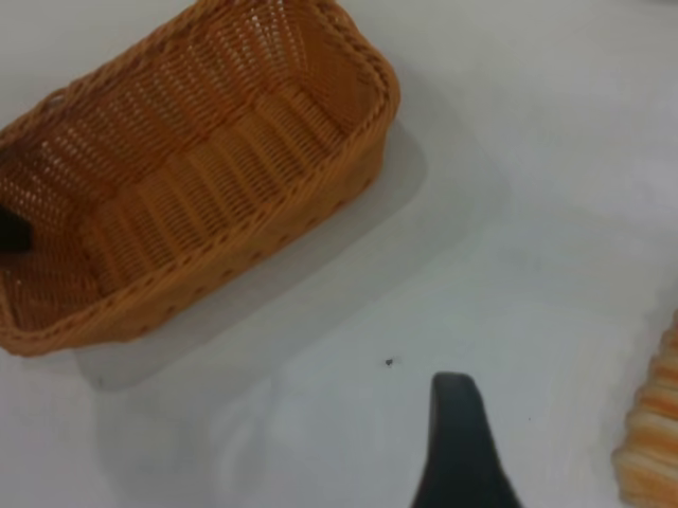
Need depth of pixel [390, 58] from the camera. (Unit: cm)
The range from the camera to pixel [390, 58] is 51.4 cm.
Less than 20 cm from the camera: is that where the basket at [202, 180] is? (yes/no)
no
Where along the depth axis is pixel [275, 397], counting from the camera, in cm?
Pixel [275, 397] sits 41.5 cm from the camera.
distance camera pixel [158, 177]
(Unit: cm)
Looking through the camera, pixel [158, 177] is about 50.2 cm away.
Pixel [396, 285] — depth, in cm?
Pixel [396, 285] lies at roughly 42.7 cm from the camera.
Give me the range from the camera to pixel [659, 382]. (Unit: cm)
The camera depth at pixel [659, 382] is 32.4 cm.
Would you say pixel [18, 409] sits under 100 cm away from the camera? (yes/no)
yes
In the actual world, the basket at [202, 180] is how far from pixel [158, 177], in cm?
The distance separating the basket at [202, 180] and pixel [158, 177] is roughly 3.9 cm.
